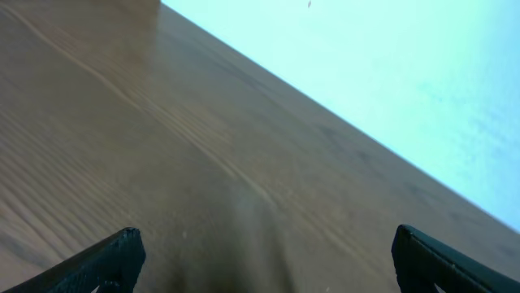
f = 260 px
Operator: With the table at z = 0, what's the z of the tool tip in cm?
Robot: 16.0 centimeters
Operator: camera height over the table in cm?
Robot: 24.0 centimeters
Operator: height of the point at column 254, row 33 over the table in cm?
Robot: 6.9 centimeters
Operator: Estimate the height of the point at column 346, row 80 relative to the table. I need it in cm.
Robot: 8.5 centimeters
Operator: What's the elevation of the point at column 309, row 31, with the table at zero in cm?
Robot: 13.0 centimeters
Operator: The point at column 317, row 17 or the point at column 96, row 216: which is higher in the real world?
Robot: The point at column 317, row 17
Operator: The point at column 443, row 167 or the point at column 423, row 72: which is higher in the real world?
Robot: The point at column 423, row 72
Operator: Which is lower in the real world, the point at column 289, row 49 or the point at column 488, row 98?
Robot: The point at column 289, row 49
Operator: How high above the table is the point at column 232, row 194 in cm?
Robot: 0.0 centimeters
